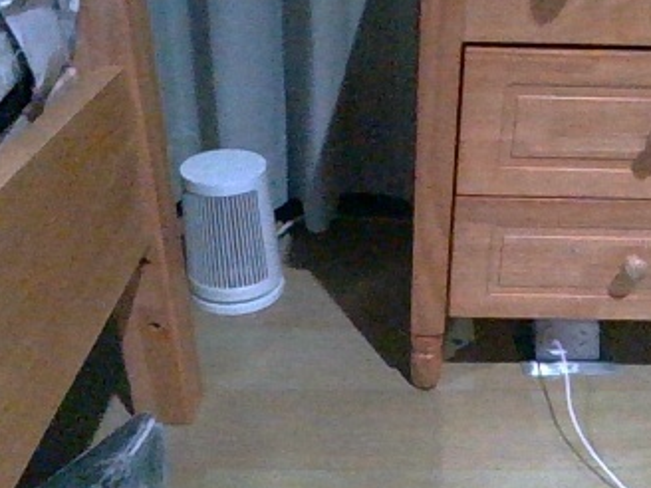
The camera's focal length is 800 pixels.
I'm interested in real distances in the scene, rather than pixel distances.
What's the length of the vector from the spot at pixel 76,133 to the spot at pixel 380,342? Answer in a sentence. It comes to 55.7 centimeters.
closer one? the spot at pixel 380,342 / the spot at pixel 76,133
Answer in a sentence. It's the spot at pixel 76,133.
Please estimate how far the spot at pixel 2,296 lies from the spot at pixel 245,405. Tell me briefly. Best guess: 50.4 centimeters.
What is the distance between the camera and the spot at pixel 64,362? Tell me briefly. 54.0 centimeters, roughly.
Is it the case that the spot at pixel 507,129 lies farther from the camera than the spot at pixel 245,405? nope
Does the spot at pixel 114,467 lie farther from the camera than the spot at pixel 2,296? nope
